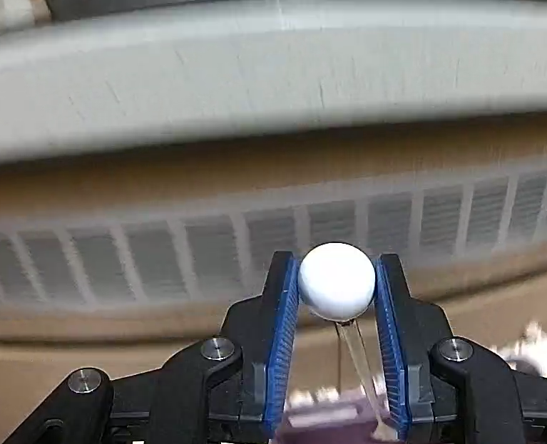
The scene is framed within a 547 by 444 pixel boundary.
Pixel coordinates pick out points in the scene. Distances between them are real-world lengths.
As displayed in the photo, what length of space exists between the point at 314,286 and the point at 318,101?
4.34 inches

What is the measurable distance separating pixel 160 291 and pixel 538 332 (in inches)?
13.96

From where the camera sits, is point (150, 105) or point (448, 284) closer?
point (150, 105)

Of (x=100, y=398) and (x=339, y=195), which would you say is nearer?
(x=100, y=398)

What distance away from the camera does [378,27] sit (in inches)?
7.17

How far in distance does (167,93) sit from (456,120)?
16.6 cm

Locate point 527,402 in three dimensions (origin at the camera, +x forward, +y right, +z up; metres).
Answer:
(0.068, 0.045, -0.036)

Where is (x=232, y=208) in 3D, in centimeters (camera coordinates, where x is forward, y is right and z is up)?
(25.4, -2.4, 0.7)

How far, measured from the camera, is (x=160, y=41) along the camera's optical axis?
17.6 centimetres

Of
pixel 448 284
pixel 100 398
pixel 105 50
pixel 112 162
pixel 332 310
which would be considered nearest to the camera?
pixel 100 398

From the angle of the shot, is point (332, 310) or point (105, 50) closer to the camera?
point (332, 310)

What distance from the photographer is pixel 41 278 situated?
268 millimetres

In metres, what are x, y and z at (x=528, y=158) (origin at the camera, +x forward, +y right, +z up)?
(0.263, 0.174, 0.039)

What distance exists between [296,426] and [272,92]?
205 mm

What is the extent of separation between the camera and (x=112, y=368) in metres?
0.330

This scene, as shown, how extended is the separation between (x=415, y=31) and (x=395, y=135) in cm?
7.0

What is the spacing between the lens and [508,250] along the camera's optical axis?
0.307 m

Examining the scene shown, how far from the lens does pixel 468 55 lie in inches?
7.62

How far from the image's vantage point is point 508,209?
0.284 m

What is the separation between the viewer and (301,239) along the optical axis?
0.272m

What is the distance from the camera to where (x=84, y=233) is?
25.2 cm

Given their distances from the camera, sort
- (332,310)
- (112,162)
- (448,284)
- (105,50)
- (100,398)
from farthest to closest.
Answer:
1. (448,284)
2. (112,162)
3. (105,50)
4. (332,310)
5. (100,398)

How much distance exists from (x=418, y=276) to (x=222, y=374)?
0.250 metres
